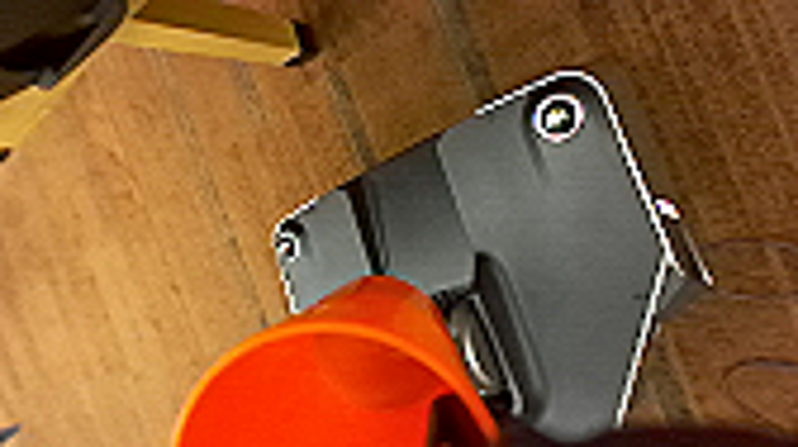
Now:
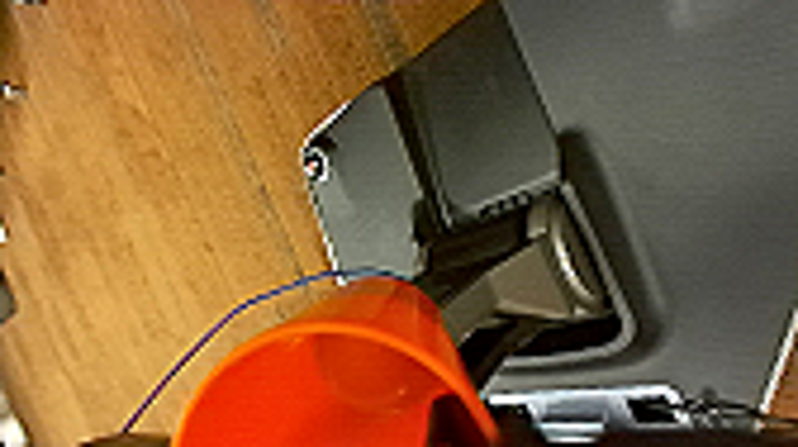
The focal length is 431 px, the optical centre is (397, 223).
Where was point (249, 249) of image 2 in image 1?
[216, 295]
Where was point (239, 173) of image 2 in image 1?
[211, 224]
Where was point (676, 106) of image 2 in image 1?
[552, 247]
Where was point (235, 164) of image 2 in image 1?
[208, 215]
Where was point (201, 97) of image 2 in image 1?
[180, 152]
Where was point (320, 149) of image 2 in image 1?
[292, 233]
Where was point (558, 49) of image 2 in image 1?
[475, 193]
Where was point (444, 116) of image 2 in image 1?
[393, 219]
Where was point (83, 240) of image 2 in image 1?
[40, 269]
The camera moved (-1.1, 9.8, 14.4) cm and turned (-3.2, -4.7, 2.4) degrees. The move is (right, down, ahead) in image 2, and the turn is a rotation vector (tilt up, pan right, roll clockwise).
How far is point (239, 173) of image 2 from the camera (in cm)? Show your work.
In image 1: (211, 224)
Lens distortion: small
With the camera's turn undone = (211, 224) rotated by (3.2, 4.7, -2.4) degrees = (251, 207)
Disparity in y = 207 - 173 = 34 px
Pixels from centre = 207 - 223 = -16 px
Depth = (focal length * move down - pixels from centre * move ahead) / disparity = (431 * 9.8 - (-16) * 14.4) / 34 = (4223.8 - (-230.4)) / 34 = 4454.2 / 34 = 131.0 cm
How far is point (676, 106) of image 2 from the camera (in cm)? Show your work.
In image 1: (552, 247)
Lens distortion: small
With the camera's turn undone = (552, 247) rotated by (3.2, 4.7, -2.4) degrees = (593, 216)
Disparity in y = 216 - 106 = 110 px
Pixels from centre = 216 - 223 = -7 px
Depth = (focal length * move down - pixels from centre * move ahead) / disparity = (431 * 9.8 - (-7) * 14.4) / 110 = (4223.8 - (-100.8)) / 110 = 4324.6 / 110 = 39.3 cm
